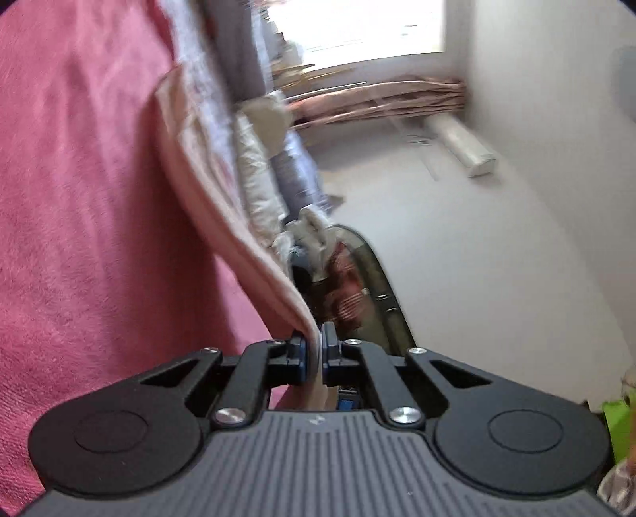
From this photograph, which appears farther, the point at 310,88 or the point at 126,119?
the point at 310,88

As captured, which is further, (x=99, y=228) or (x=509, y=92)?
(x=509, y=92)

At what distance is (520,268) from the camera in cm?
172.6

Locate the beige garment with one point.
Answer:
(223, 207)

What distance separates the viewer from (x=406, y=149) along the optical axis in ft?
8.510

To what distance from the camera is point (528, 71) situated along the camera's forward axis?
61.44 inches

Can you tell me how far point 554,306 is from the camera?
1.525 metres

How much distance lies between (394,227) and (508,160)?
1.395 metres

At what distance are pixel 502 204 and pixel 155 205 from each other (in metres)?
2.480

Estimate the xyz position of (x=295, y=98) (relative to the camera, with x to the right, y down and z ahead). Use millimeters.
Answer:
(-199, -1335, 2199)

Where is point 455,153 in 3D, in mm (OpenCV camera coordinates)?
(1242, -964, 2390)

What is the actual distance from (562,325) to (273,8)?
3.571 metres

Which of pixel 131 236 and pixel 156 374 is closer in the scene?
pixel 156 374

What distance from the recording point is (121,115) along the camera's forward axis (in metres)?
0.150

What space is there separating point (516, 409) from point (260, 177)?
784 millimetres

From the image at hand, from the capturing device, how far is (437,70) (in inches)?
91.57

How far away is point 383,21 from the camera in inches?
91.01

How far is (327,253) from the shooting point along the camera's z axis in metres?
1.066
